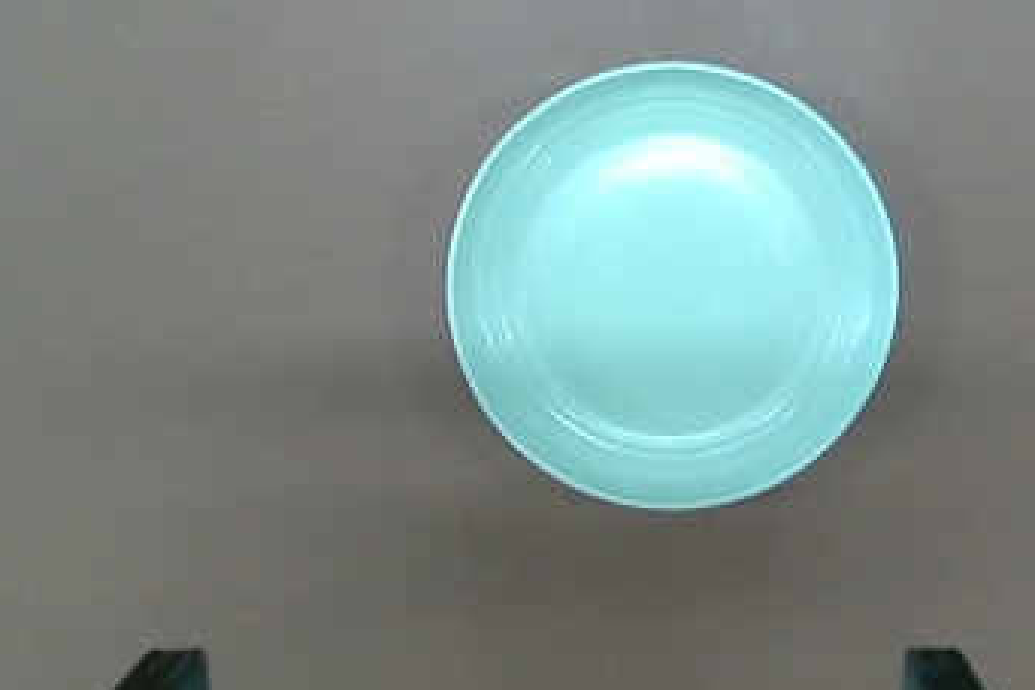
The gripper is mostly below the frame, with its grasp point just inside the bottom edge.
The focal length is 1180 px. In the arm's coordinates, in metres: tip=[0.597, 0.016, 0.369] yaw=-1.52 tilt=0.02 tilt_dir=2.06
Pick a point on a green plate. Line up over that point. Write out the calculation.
Green plate: pixel (673, 264)
Where the gripper would land: (629, 287)
Error right in the picture ≈ 0.020 m
Error up in the picture ≈ 0.010 m
Picture right, in the arm's axes = (cos(yaw), sin(yaw)) = (cos(-1.52), sin(-1.52)) = (0.051, -0.999)
Picture up, in the arm's axes = (-sin(yaw), cos(yaw)) = (0.999, 0.051)
Move = error right · picture right + error up · picture up = 0.020 · (0.051, -0.999) + 0.010 · (0.999, 0.051) = (0.011, -0.019) m
Goal = tip + move = (0.597, 0.016) + (0.011, -0.019) = (0.608, -0.003) m
Length of the move = √(0.011² + (-0.019)²) = 0.022 m
Lined up already (within 0.02 m)? 0.022 ≥ 0.02, so no
